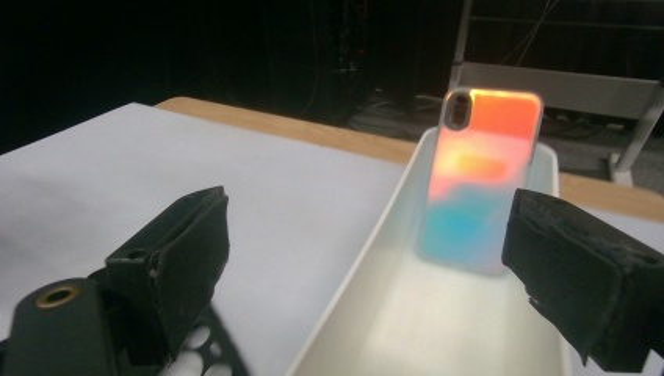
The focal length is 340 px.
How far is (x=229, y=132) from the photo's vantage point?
50.8 cm

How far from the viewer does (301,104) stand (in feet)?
5.370

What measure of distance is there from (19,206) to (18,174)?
8.4 centimetres

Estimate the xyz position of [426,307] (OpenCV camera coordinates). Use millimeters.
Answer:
(72, 91, 255)

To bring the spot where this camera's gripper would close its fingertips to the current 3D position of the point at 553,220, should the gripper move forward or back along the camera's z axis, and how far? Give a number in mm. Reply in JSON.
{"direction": "back", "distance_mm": 35}

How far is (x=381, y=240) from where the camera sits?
201 millimetres

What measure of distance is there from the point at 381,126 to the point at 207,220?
189.6 centimetres

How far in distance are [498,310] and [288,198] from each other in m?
0.225

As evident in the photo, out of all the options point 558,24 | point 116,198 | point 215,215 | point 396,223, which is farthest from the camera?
point 558,24

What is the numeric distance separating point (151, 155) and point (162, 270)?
0.453m

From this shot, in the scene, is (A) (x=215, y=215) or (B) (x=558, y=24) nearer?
(A) (x=215, y=215)

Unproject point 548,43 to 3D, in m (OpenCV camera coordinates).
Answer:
(0.978, -0.646, 1.517)

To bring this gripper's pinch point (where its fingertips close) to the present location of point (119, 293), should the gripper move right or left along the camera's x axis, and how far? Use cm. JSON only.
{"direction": "left", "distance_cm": 4.8}

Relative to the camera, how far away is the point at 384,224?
201mm

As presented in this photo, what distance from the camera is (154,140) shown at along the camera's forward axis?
49.7cm

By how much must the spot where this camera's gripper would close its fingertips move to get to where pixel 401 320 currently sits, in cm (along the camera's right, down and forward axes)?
(4.2, 9.1, 13.5)

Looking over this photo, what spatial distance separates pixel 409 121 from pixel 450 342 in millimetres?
1819

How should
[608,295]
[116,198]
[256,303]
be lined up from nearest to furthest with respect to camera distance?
[608,295] < [256,303] < [116,198]

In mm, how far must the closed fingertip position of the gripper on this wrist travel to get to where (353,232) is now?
217

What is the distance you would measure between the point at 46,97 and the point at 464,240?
128.0 centimetres

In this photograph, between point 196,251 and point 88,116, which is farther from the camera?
point 88,116

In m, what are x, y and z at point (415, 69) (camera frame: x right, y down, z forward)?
(0.402, -0.558, 1.618)

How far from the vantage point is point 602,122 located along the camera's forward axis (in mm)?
1770

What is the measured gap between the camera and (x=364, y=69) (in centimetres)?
203.8

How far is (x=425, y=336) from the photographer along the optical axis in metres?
0.237

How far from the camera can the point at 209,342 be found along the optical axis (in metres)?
0.229
